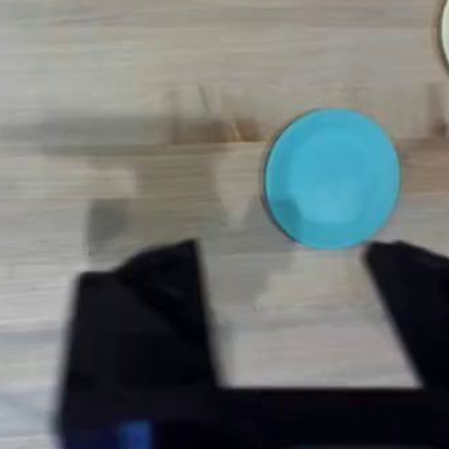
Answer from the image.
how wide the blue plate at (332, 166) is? 11.4 centimetres
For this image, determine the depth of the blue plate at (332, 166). 40.1 centimetres
